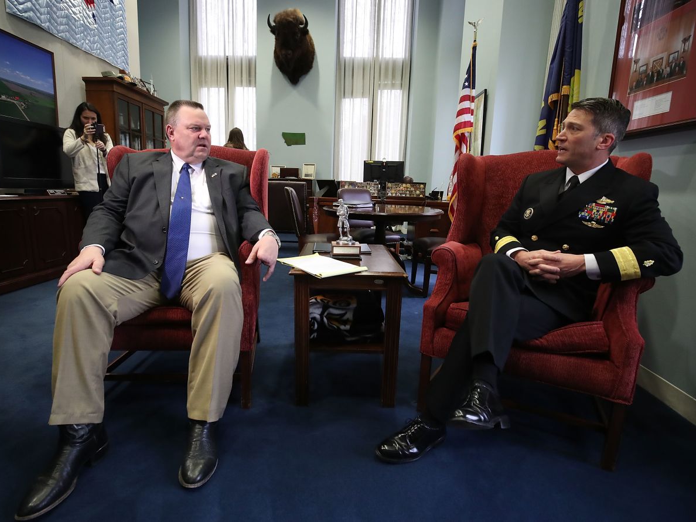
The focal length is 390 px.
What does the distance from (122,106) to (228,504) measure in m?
4.83

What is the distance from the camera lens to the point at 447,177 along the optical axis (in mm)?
6306

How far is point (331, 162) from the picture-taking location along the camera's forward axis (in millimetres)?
7074

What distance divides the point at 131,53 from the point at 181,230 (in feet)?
15.4

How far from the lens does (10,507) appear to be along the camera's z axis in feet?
3.47

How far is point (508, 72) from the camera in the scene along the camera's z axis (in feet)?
11.1

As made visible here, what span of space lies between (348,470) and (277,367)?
79 centimetres

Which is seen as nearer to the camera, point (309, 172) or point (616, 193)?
point (616, 193)

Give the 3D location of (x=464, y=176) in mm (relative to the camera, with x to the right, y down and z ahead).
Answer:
(535, -390, 1779)

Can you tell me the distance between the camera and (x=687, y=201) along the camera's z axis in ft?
5.27

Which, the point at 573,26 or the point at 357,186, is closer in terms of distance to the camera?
the point at 573,26

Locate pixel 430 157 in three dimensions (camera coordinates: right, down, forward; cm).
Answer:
(145, -182, 682)

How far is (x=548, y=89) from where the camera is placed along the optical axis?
8.49 feet

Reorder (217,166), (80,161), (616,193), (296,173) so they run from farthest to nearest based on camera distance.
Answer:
(296,173)
(80,161)
(217,166)
(616,193)

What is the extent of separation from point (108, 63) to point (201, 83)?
280cm

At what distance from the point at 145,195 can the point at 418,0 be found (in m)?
6.74

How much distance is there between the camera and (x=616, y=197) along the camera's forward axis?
1.36 m

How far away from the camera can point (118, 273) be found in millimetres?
1352

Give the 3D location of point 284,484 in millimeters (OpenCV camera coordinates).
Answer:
(-191, 674, 1171)

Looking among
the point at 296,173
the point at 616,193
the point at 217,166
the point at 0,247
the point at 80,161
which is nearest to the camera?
the point at 616,193

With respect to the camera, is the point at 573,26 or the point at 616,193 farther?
the point at 573,26

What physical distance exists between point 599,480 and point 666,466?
0.90ft

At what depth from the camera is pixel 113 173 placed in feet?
5.33
